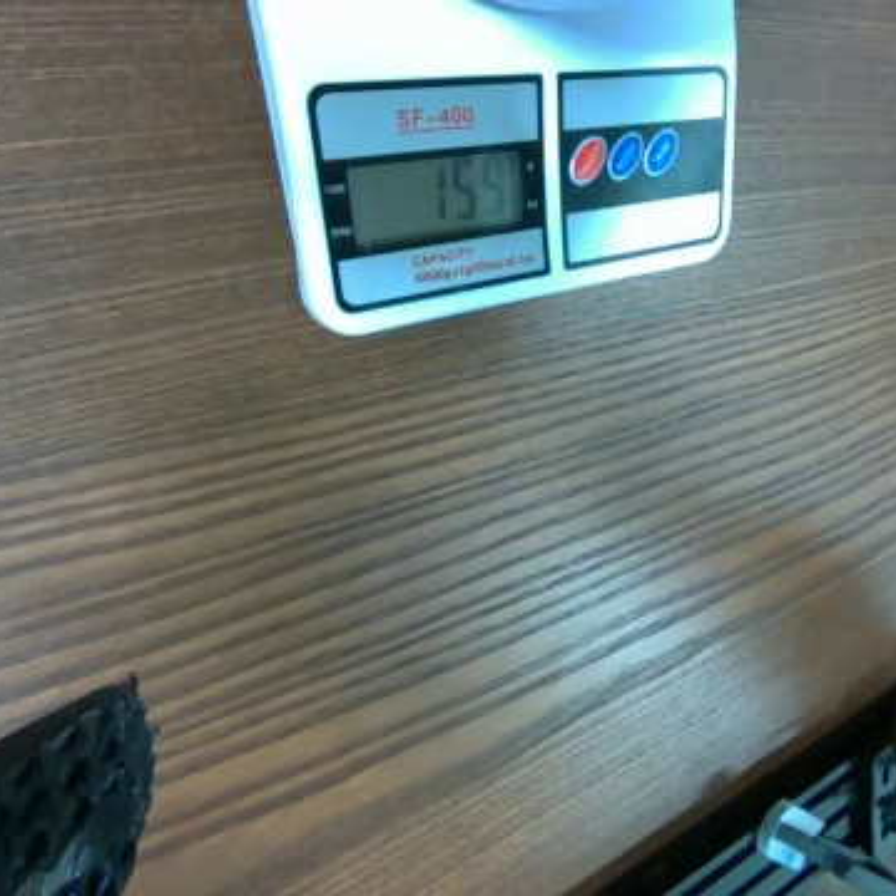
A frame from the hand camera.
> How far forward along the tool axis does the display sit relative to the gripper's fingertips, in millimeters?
About 149 mm
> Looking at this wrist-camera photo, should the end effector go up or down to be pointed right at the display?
Up
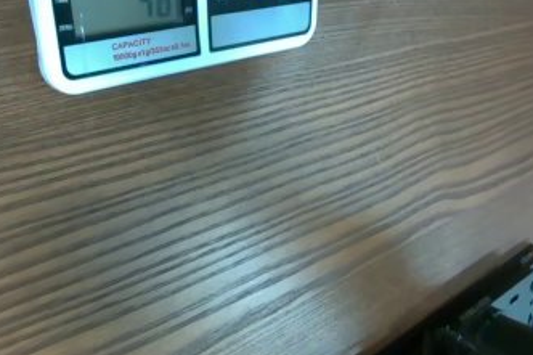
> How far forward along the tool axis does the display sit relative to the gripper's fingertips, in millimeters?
About 149 mm
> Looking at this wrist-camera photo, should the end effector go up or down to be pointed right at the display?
Up
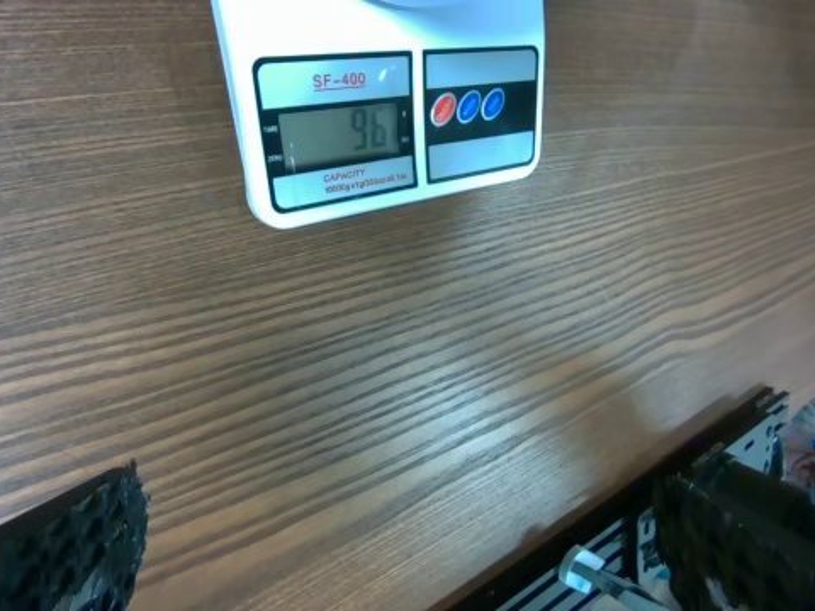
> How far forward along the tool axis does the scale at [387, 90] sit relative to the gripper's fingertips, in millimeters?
About 165 mm
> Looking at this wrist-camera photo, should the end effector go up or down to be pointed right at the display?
Up
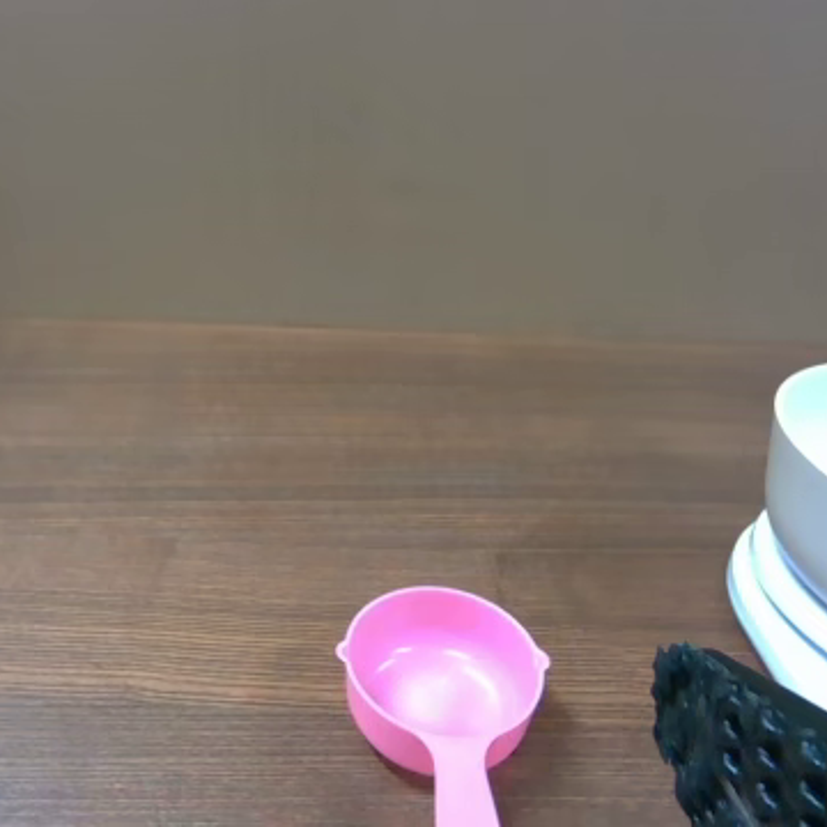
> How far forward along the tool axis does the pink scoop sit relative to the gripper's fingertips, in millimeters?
About 163 mm
